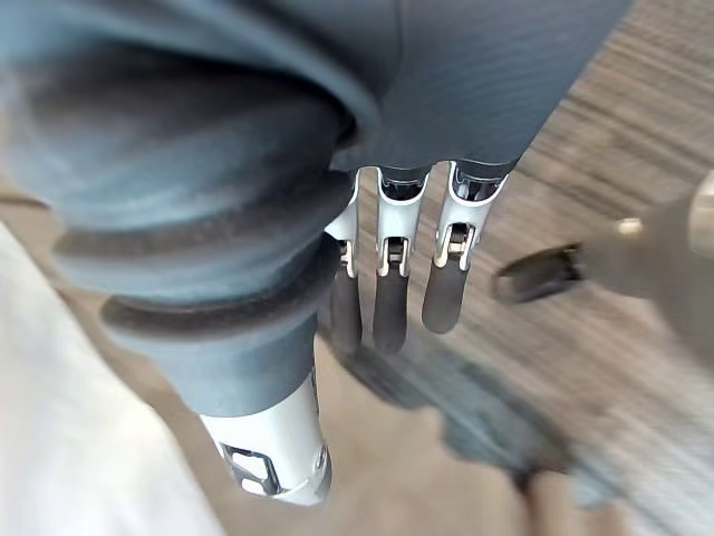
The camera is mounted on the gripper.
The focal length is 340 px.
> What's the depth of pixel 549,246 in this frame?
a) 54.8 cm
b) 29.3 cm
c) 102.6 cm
a)
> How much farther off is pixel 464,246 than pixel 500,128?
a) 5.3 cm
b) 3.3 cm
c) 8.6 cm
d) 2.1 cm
a)
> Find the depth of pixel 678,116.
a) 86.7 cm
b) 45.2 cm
b)
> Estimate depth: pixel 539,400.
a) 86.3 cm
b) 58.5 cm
b)
